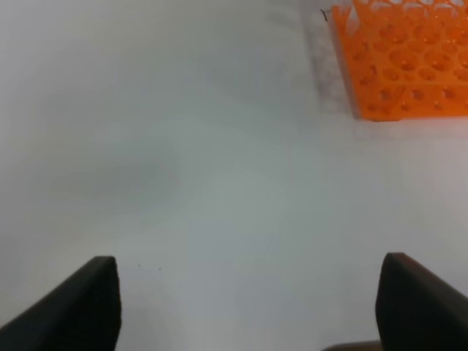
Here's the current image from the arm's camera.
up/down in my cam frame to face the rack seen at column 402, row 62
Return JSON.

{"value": "up"}

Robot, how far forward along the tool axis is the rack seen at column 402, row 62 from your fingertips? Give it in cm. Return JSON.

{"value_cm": 32.5}

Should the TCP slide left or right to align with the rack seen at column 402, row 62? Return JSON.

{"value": "right"}

